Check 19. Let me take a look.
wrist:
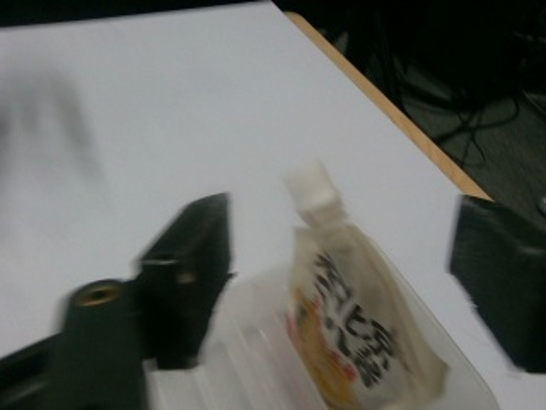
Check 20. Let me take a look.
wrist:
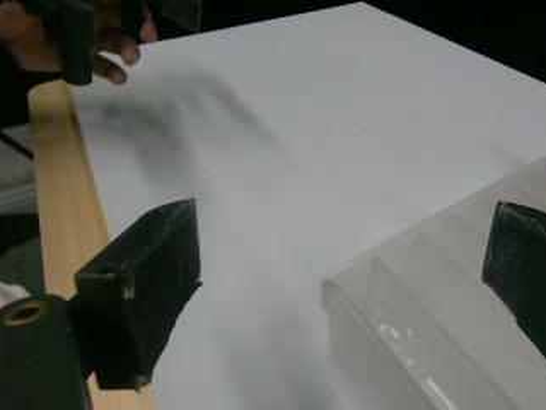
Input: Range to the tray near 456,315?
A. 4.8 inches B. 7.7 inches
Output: B.
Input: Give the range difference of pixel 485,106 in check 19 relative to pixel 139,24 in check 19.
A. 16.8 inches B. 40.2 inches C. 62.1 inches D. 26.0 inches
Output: B.
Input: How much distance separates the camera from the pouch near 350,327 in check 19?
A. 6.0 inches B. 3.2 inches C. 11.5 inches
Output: A.
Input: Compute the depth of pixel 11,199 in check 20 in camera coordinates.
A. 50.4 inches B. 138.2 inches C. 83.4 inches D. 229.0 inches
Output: A.
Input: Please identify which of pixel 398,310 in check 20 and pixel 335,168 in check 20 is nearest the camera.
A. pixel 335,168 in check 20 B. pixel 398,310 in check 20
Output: B.
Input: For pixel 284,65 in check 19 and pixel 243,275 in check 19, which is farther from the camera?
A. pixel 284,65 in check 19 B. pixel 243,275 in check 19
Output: A.
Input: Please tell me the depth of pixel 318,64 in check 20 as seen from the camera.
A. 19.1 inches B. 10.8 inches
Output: A.
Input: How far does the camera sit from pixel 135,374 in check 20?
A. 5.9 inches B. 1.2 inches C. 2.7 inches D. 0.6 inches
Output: C.
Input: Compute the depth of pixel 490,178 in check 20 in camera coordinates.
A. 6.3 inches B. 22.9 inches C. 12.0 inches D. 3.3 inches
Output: C.
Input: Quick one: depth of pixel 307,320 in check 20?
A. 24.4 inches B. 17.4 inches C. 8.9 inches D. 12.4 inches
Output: C.
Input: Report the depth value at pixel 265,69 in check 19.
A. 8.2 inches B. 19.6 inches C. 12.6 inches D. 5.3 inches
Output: B.
